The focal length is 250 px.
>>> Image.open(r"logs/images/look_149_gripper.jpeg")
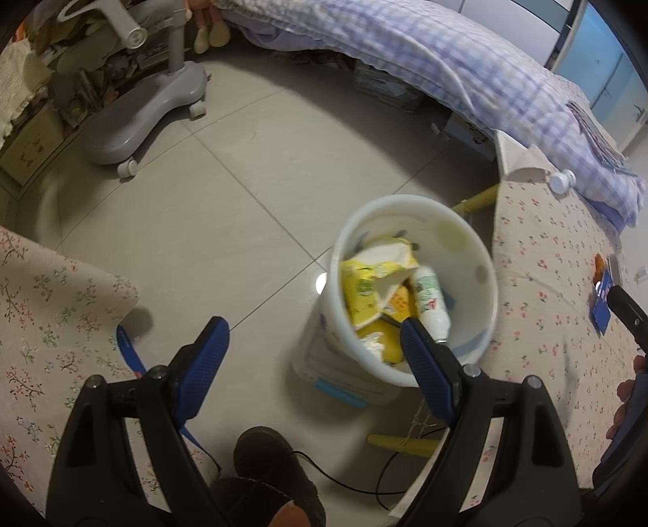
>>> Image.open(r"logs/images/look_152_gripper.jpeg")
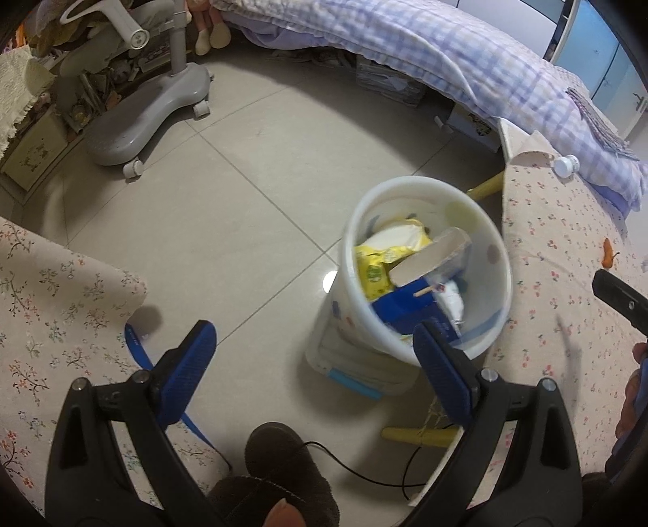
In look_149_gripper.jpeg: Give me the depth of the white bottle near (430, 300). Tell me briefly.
Approximately 26.2cm.
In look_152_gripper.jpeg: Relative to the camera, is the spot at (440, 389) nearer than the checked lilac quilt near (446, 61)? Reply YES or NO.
YES
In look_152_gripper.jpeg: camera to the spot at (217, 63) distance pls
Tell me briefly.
92.0cm, roughly.
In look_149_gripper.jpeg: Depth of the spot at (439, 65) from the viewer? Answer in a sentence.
That's 39.0cm.
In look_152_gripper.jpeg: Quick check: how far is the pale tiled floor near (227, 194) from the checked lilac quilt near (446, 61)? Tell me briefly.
About 63.0cm, straight-line.
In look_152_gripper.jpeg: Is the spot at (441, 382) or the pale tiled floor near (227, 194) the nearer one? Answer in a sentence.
The closer one is the spot at (441, 382).
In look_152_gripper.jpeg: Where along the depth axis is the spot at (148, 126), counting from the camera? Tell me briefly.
About 58.3cm from the camera.
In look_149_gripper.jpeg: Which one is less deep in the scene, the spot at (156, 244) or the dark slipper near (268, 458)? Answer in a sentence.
Pretty sure it's the dark slipper near (268, 458).
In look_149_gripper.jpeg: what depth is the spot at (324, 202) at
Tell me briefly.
Maybe 59.4cm.
